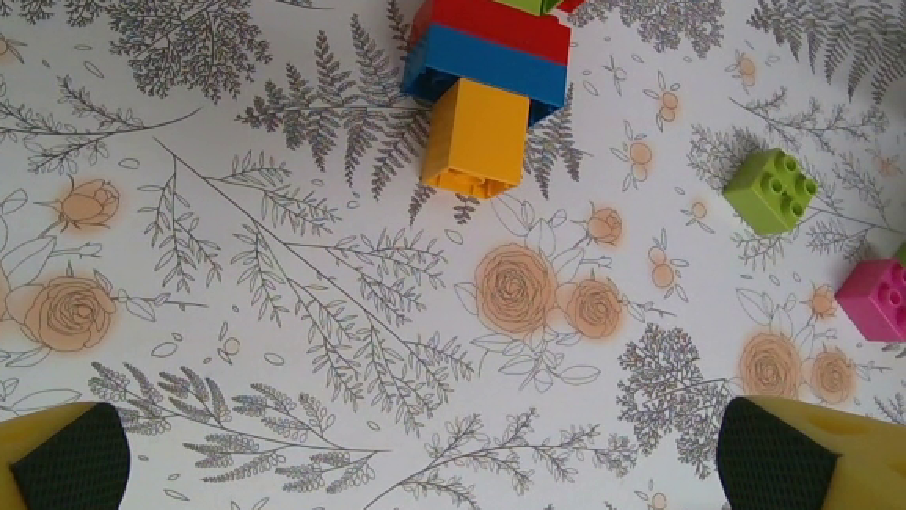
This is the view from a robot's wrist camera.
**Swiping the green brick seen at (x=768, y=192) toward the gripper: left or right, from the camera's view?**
left

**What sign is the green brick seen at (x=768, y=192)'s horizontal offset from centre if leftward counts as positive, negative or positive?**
negative

